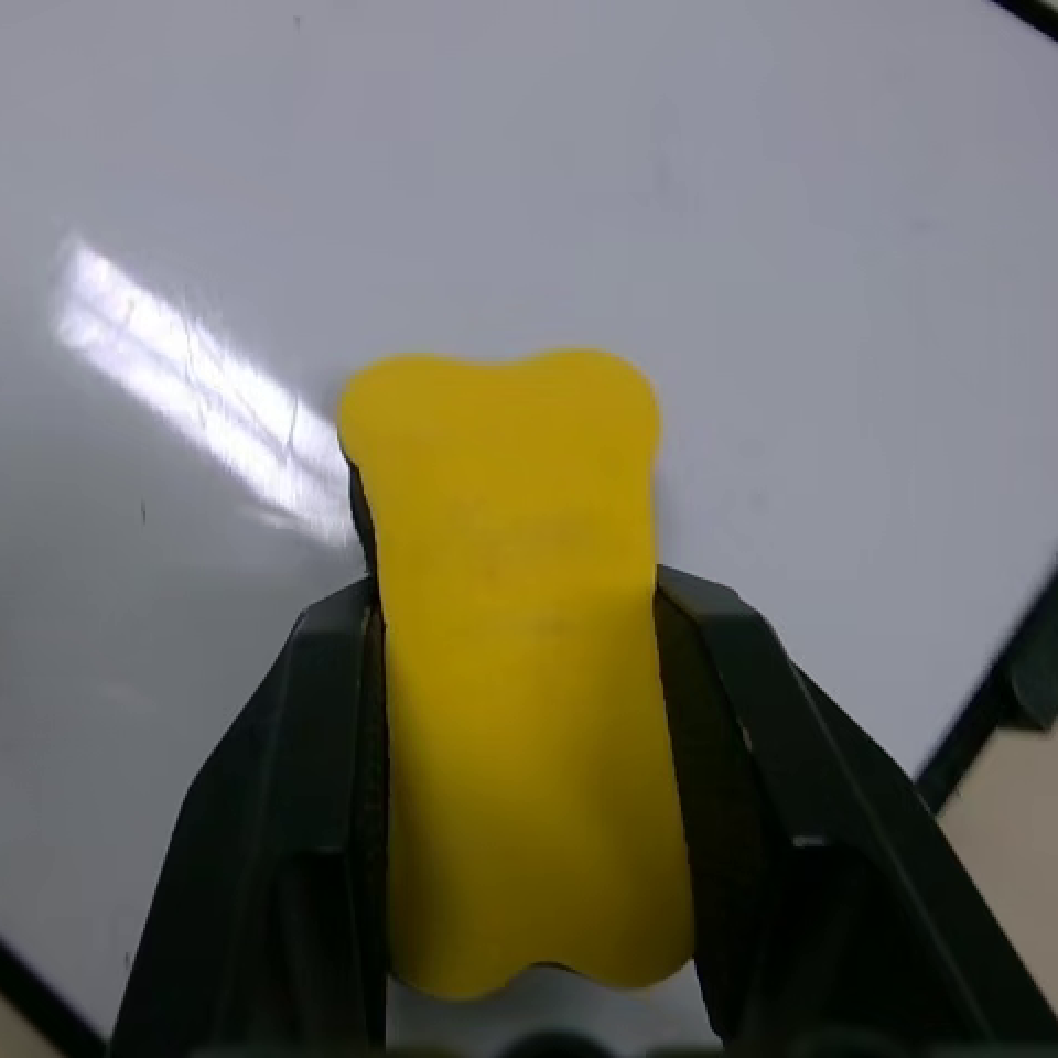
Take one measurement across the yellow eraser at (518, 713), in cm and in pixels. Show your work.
Physical span ≈ 6.2 cm
Opposite edges: (495, 367), (535, 961)
Apparent span = √((535 - 495)² + (961 - 367)²) = 595 px
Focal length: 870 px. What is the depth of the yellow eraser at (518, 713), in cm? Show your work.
Depth = focal length × physical span / apparent span = 870 × 6.2 / 595 = 9.1 cm
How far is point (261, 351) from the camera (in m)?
0.14
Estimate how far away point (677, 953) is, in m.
0.08
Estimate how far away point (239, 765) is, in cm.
6.8
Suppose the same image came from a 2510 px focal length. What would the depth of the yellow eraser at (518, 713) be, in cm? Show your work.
Depth = focal length × physical span / apparent span = 2510 × 6.2 / 595 = 26.2 cm
